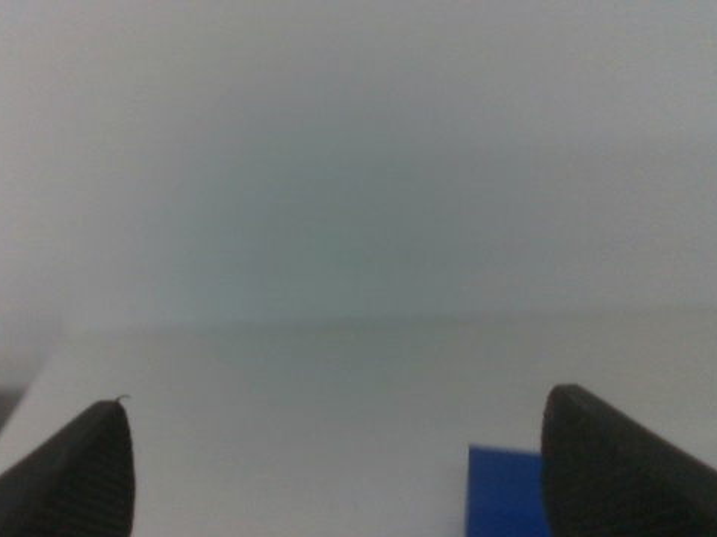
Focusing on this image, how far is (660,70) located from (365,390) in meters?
0.369

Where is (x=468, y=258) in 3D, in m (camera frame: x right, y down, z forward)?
(0.103, -0.009, 0.645)

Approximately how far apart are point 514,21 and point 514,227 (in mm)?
180

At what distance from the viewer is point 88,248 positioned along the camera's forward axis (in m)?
0.604

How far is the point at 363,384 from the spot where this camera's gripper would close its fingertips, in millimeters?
443

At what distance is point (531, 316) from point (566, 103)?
0.205 m

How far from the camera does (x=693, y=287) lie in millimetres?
680

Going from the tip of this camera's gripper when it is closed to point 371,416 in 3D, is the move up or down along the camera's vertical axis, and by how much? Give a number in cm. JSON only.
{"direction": "down", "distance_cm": 8.1}

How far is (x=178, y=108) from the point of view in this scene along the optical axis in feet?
1.852

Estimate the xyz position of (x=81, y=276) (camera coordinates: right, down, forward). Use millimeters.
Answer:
(-256, 8, 613)

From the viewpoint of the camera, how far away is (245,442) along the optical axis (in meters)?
0.481

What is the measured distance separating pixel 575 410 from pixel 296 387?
45.9 centimetres

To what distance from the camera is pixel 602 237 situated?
0.650m

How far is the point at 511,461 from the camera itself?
381 millimetres

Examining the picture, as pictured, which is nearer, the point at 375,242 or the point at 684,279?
the point at 375,242

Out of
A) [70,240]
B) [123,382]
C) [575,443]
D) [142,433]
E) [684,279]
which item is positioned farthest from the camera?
[684,279]

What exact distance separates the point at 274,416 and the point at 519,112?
0.331 metres

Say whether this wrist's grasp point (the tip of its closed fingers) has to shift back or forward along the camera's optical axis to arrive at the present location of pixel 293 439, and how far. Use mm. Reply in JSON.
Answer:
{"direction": "forward", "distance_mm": 366}

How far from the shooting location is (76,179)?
1.898ft

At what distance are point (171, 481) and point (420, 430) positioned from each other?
7.05 inches

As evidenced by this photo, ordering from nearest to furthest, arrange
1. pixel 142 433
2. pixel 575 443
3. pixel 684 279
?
pixel 575 443, pixel 142 433, pixel 684 279

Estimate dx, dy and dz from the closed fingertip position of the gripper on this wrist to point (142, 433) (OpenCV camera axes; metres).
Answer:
(-0.155, 0.091, 0.371)

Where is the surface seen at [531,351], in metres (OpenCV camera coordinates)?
(0.152, 0.073, 0.610)

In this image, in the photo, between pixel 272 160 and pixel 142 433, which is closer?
pixel 142 433

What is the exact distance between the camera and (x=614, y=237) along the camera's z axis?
2.136 feet

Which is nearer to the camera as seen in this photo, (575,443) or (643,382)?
(575,443)

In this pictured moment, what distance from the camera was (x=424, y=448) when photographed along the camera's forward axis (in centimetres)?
47.8
